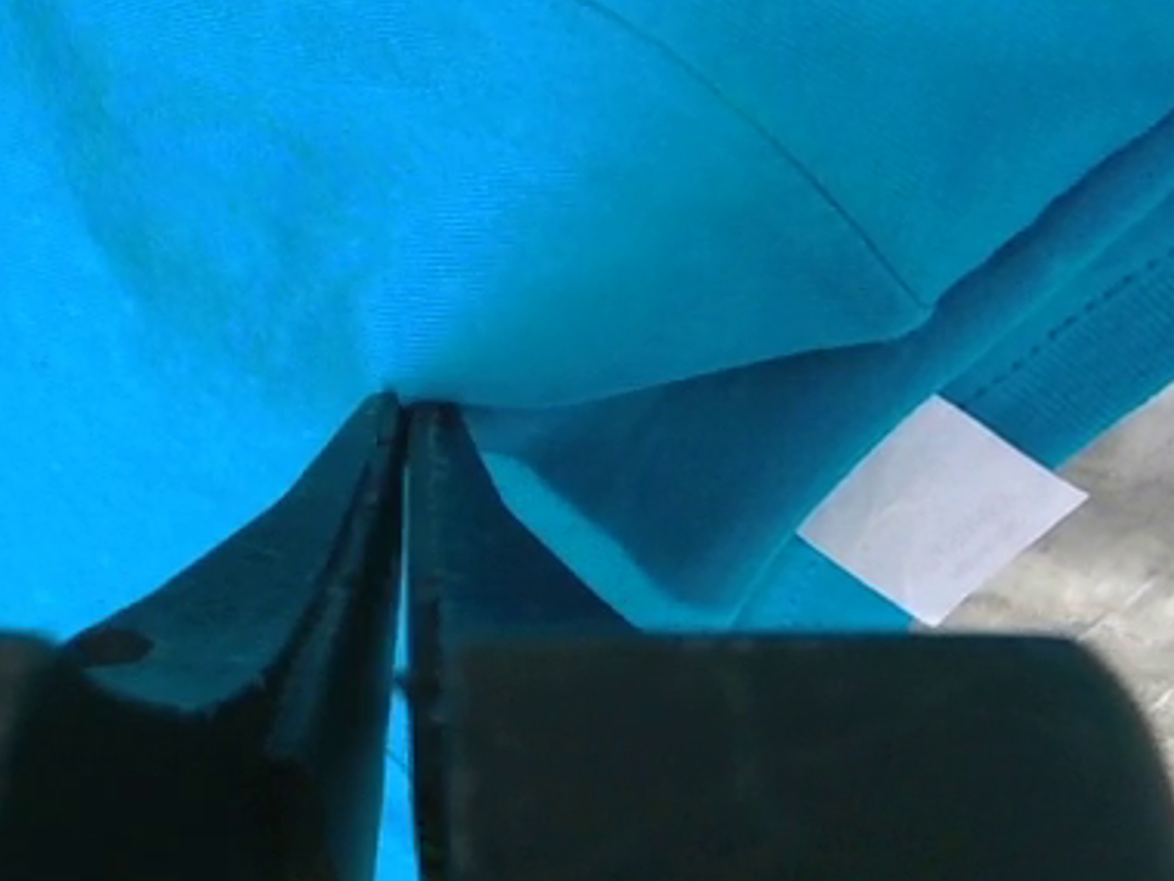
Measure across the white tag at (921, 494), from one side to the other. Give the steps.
Actual size ≈ 2.0 cm
Edges: (876, 449), (998, 571)
Apparent size = sqrt((998 - 876)^2 + (571 - 449)^2) = 173 px
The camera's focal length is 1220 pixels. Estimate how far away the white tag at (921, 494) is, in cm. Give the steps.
Depth = focal length * actual size / apparent size = 1220 * 2.0 / 173 = 14.1 cm
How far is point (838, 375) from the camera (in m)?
0.129
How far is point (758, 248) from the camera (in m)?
0.124
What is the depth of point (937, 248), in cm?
11.8
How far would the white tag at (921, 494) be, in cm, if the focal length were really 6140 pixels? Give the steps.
Depth = focal length * actual size / apparent size = 6140 * 2.0 / 173 = 71.0 cm
